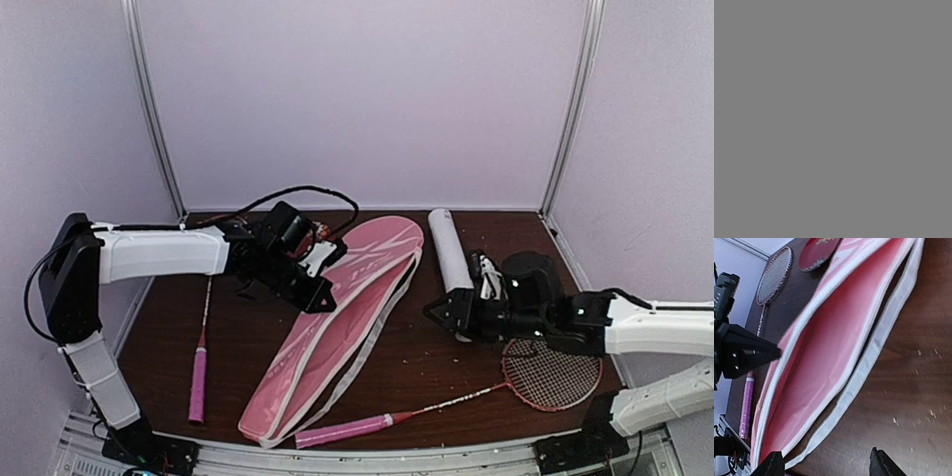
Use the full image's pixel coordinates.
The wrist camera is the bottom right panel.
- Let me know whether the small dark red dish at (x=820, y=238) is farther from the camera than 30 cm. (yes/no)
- Yes
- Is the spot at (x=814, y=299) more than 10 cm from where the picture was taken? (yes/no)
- Yes
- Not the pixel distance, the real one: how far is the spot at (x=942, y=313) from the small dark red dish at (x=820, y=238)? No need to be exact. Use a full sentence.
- The Euclidean distance from the spot at (x=942, y=313) to the small dark red dish at (x=820, y=238) measures 39 cm.
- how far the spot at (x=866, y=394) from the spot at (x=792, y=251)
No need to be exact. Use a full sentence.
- Taking depth into account, the spot at (x=866, y=394) and the spot at (x=792, y=251) are 54 cm apart.
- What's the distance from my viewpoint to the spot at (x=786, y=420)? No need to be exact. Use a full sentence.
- The camera sees the spot at (x=786, y=420) at a depth of 36 cm.
